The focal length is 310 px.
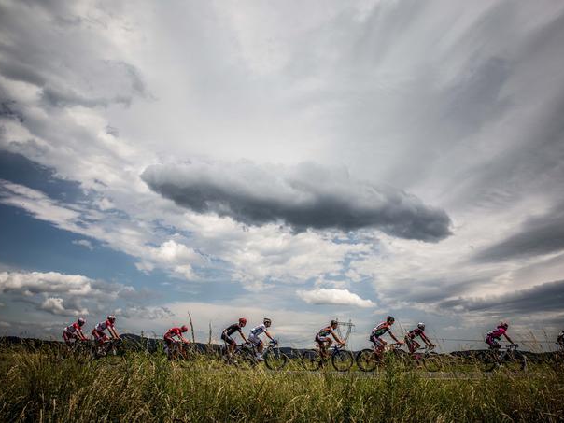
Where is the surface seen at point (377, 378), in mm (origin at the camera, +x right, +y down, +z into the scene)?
(2009, 3519, 6368)

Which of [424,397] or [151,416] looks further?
[424,397]

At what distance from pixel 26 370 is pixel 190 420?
3.34 metres

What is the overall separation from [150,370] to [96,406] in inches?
48.1

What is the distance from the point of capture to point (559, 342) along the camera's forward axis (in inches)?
327

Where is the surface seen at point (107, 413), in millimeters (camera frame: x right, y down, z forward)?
(-2357, 2767, 4306)

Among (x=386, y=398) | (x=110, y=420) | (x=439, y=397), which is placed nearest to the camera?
(x=110, y=420)

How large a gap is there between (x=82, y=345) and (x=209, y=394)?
12.9 ft

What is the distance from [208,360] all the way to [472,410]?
17.8 ft

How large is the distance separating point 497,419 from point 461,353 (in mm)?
3732

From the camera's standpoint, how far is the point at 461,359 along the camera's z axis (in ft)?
28.1

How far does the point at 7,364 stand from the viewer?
21.1ft

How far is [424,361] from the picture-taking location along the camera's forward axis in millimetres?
7863

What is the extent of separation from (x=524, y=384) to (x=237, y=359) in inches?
248

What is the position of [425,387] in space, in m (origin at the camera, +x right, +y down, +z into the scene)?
(2.98, 3.67, 6.28)

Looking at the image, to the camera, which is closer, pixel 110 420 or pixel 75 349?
pixel 110 420

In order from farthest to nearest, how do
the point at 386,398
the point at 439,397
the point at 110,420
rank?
the point at 439,397 → the point at 386,398 → the point at 110,420

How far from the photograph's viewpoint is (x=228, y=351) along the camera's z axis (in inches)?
276

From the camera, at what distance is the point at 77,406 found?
424 cm

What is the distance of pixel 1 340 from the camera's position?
873cm

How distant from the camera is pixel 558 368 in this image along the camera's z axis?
7.43 meters

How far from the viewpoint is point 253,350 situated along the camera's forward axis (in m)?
10.5

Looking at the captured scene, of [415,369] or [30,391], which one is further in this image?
[415,369]
